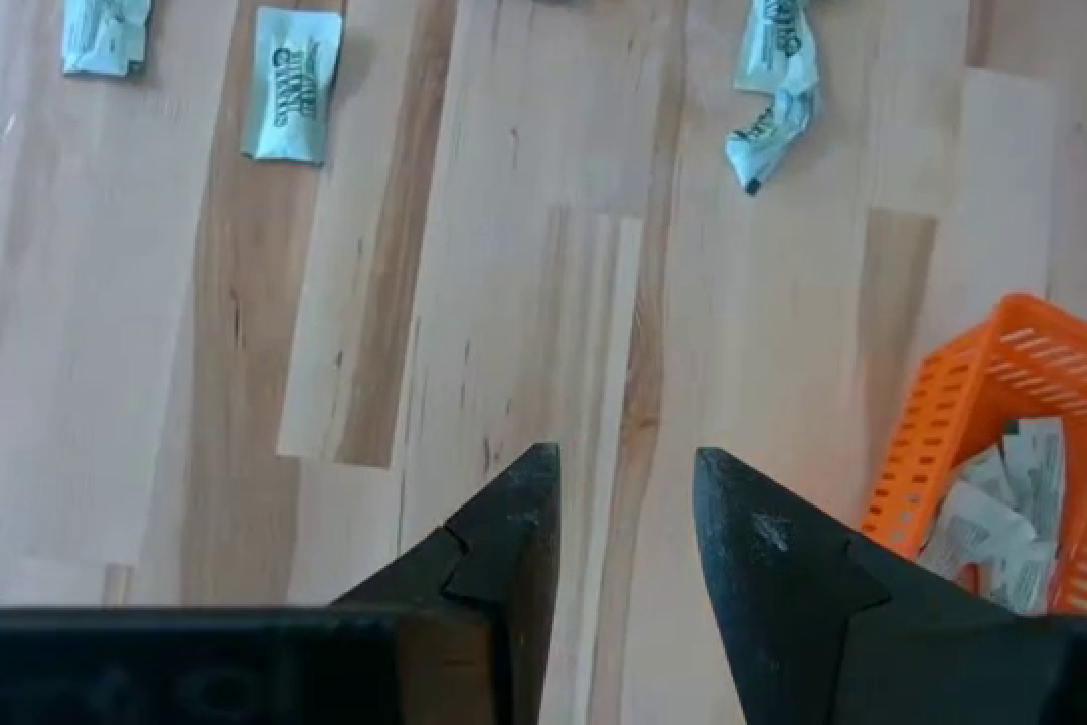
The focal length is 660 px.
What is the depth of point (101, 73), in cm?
25.4
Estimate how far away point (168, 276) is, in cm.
25.2
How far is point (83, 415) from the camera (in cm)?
24.7
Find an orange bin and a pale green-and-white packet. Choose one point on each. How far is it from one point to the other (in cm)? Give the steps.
Orange bin: pixel (1035, 365), depth ≈ 24.2 cm
Pale green-and-white packet: pixel (296, 33), depth ≈ 25.9 cm
Gap in the image plane ≈ 31.4 cm
Depth gap = 25.9 − 24.2 = 1.7 cm
Distance = √(gap in the image plane² + depth gap²) = √(31.4² + 1.7²) = 31.4 cm
